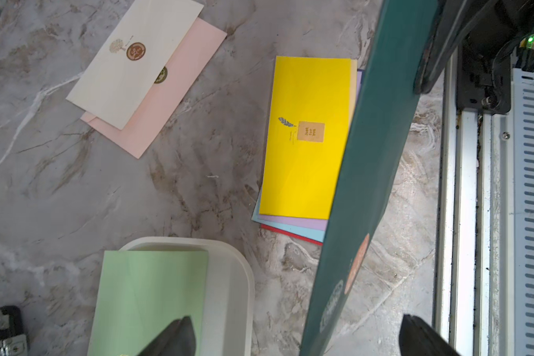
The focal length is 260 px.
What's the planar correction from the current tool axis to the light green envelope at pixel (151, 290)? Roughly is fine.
Move 159 millimetres left and 141 millimetres down.
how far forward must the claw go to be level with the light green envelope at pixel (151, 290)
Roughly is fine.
Looks like 145 millimetres.
